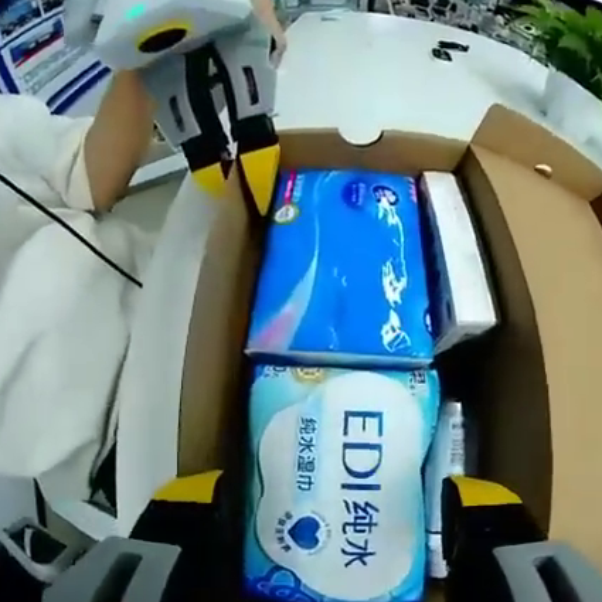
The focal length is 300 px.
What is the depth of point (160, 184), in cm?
38.7
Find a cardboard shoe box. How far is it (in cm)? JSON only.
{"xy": [574, 394], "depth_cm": 10.4}
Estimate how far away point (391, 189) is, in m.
0.18
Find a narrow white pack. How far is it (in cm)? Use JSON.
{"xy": [463, 313], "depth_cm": 14.1}
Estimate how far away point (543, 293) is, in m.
0.12
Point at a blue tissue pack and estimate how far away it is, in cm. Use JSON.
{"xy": [340, 302], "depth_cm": 15.1}
